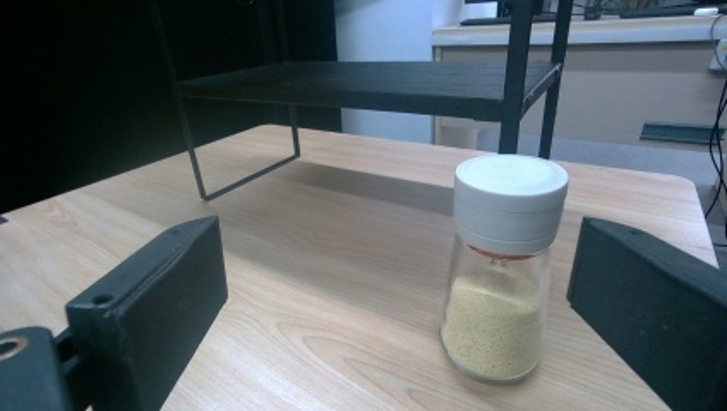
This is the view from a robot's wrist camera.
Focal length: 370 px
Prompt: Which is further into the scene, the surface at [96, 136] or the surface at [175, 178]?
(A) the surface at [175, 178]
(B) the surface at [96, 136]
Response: B

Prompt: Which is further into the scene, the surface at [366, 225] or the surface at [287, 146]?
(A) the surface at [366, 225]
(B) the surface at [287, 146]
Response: B

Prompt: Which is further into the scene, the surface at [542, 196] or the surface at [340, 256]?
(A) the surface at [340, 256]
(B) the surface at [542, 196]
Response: A

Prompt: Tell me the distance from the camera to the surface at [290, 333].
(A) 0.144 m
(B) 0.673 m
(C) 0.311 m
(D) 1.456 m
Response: C

